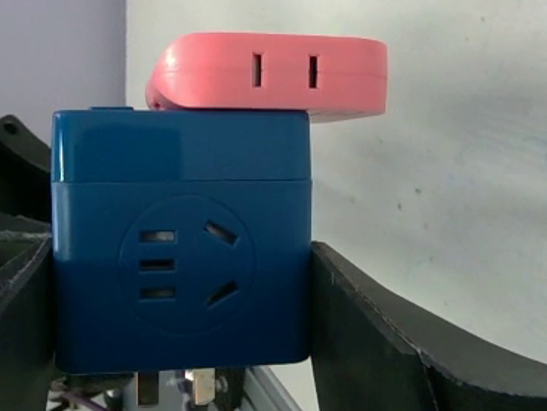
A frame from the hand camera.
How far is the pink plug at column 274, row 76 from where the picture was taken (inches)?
Looks like 4.9 inches.
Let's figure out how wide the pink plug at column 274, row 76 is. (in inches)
Close to 0.6 inches.
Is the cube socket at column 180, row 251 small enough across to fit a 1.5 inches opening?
No
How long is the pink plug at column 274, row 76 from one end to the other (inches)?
Roughly 2.1 inches at its longest.
